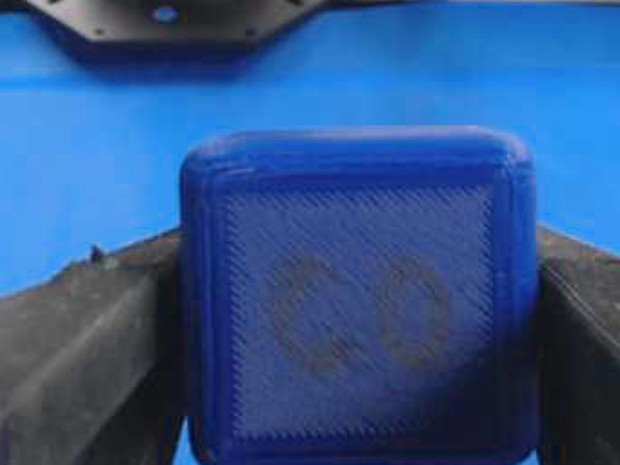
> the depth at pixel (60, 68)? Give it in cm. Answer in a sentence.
Its depth is about 60.2 centimetres.
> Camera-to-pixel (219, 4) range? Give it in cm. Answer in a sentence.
It's 61.2 centimetres away.
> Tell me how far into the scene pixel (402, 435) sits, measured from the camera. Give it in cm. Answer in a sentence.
It's 13.9 centimetres away.
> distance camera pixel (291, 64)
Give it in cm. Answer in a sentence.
It's 61.4 centimetres away.
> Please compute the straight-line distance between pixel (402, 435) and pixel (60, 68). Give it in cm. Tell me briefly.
~49.7 centimetres
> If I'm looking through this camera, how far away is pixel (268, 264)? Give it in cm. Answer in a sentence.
The camera is 13.7 centimetres from pixel (268, 264).
